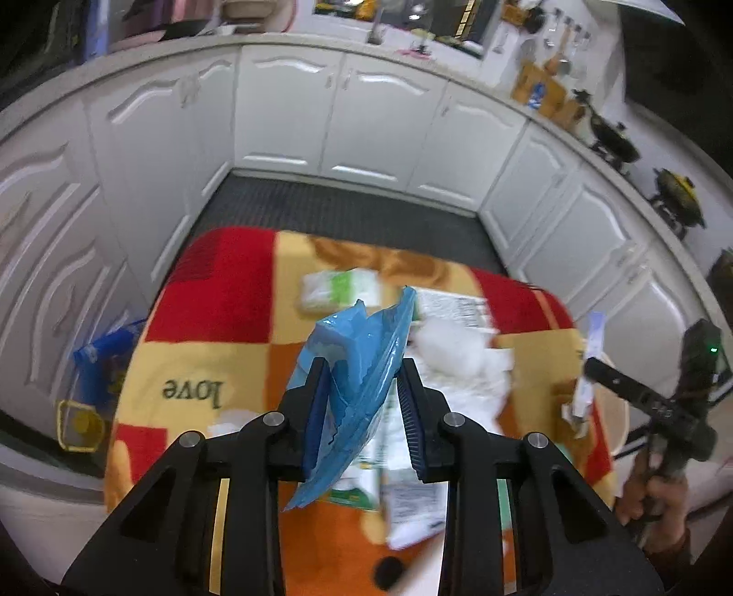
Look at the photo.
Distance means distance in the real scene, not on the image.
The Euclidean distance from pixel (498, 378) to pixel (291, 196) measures 1.259 m.
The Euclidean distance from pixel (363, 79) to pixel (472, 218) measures 1.007 m.
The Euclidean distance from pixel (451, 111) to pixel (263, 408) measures 1.361 m.
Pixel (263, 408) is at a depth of 0.208 m.
